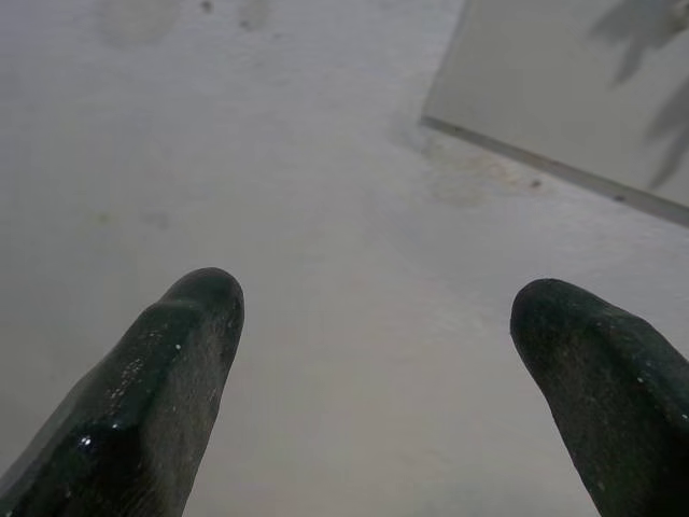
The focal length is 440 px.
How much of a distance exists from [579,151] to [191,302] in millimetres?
277

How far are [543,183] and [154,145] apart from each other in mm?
309

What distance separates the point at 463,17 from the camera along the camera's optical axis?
0.271 meters

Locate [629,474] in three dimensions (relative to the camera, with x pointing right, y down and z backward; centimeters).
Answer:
(4.3, 3.3, -6.6)

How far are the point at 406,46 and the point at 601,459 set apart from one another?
0.904 feet

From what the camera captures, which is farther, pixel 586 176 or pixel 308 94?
pixel 308 94

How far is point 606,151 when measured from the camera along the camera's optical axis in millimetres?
273

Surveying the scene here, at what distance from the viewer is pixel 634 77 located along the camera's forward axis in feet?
0.837

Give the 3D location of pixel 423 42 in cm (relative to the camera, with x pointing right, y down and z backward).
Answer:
(5.0, -14.0, -28.3)

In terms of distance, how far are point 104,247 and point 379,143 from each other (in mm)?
294

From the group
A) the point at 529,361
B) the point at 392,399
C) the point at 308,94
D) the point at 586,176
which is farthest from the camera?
the point at 392,399

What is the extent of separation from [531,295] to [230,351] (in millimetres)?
67

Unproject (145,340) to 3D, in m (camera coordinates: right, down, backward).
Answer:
(-0.031, 0.013, -0.068)

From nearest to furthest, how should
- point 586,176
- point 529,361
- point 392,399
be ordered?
point 529,361 < point 586,176 < point 392,399

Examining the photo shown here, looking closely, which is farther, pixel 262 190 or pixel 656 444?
pixel 262 190

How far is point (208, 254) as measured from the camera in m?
0.395

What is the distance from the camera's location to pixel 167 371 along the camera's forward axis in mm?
64

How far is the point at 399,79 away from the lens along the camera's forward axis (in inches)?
11.63

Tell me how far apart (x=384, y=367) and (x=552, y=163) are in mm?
210

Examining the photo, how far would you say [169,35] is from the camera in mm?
332

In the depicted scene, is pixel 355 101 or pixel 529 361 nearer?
pixel 529 361

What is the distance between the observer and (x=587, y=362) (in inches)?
2.97

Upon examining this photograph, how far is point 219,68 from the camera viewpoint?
330 millimetres
